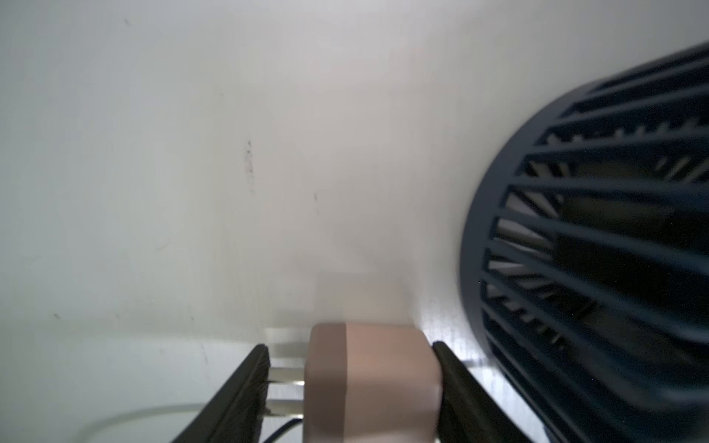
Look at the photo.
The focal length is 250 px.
The separation between the fingertips and the pink plug adapter at 383,383 measures 2.5 cm.
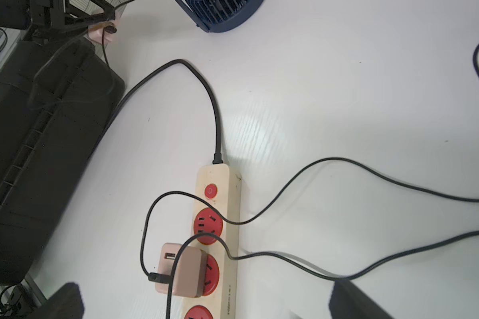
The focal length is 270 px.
The separation between the fingertips and the red switch at 210,191 measures 21.7 cm.
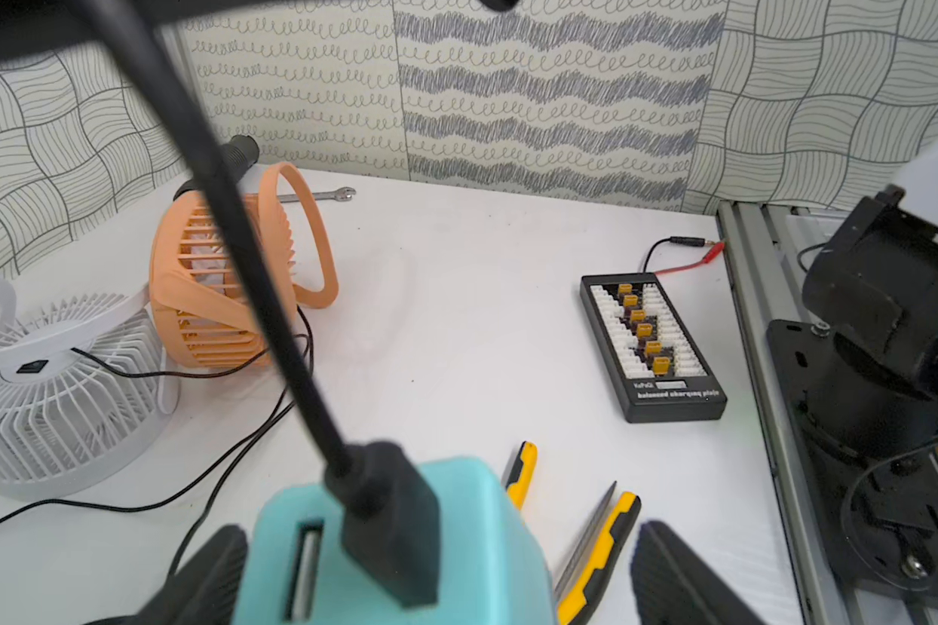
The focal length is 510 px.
The separation between the fingertips and the white round grille fan at 43,393 measures 34.0 cm.
